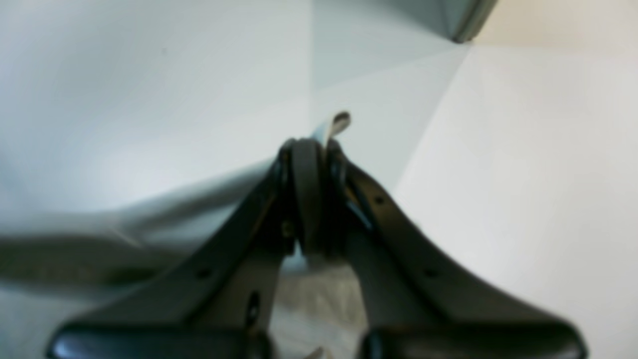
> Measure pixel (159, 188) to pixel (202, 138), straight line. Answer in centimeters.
6.0 cm
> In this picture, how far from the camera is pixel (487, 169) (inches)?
9.8 in
